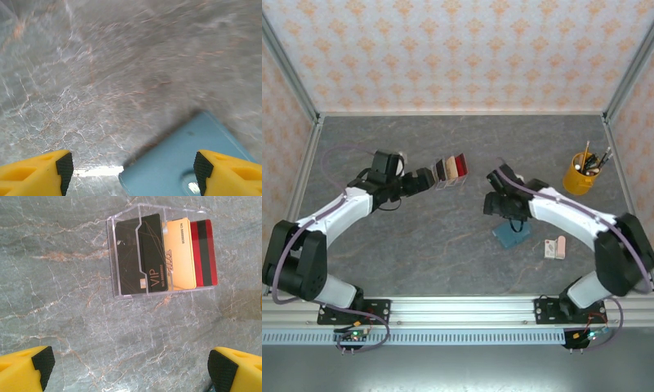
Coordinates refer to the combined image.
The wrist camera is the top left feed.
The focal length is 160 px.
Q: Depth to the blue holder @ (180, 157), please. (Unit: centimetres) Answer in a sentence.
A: The depth of the blue holder @ (180, 157) is 14.2 centimetres.
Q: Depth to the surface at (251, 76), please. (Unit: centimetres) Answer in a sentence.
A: The depth of the surface at (251, 76) is 14.4 centimetres.
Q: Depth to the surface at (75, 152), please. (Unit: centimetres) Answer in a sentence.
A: The depth of the surface at (75, 152) is 17.5 centimetres.
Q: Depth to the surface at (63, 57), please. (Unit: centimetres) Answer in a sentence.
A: The depth of the surface at (63, 57) is 16.9 centimetres.
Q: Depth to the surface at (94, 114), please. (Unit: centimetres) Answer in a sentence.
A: The depth of the surface at (94, 114) is 16.9 centimetres.
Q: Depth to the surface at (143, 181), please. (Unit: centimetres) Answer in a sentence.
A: The depth of the surface at (143, 181) is 14.8 centimetres.
